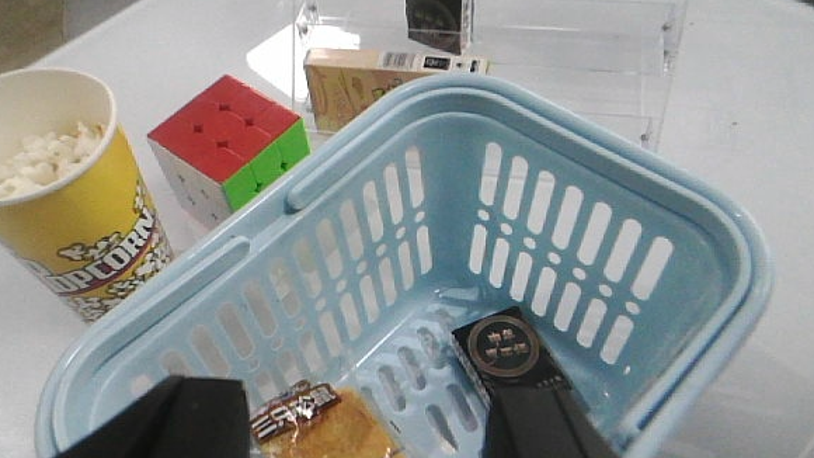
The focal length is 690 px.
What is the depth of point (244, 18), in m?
0.764
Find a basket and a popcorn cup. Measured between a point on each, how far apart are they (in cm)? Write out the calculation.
Basket: at (463, 203), depth ≈ 47.1 cm
Popcorn cup: at (86, 232), depth ≈ 44.2 cm
Gap in the image plane ≈ 24.6 cm
Depth gap = 47.1 − 44.2 = 2.9 cm
Total distance = √(gap in the image plane² + depth gap²) = √(24.6² + 2.9²) = 24.8 cm
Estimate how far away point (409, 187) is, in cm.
44.1
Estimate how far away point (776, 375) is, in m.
0.488
